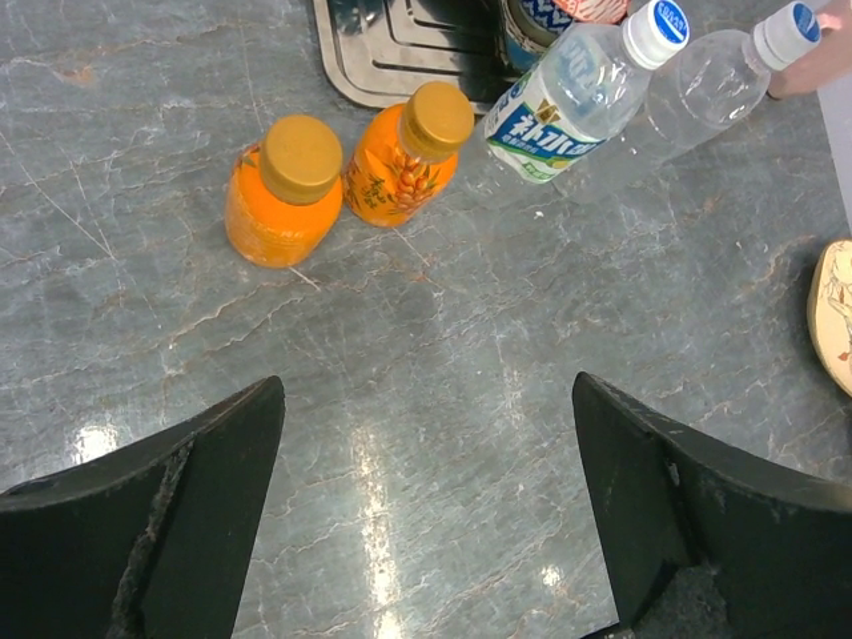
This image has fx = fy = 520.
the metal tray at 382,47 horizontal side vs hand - left
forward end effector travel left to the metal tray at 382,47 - 14 inches
